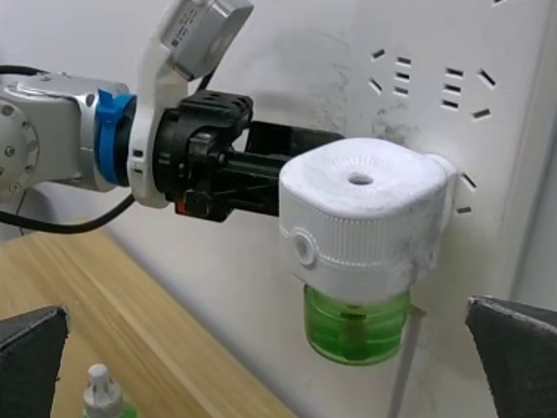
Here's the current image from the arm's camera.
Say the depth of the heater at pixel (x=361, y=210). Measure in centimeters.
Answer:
Depth: 20.1 centimeters.
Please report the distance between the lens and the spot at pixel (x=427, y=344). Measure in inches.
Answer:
Roughly 13.3 inches from the viewpoint.
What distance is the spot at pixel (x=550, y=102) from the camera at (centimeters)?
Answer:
The spot at pixel (x=550, y=102) sits about 21.4 centimeters away.
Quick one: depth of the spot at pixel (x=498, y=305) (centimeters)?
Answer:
I'd say 9.8 centimeters.
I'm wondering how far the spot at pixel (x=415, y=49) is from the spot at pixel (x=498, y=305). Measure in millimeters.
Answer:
About 167 millimeters apart.
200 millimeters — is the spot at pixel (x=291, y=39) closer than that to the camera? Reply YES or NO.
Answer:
NO
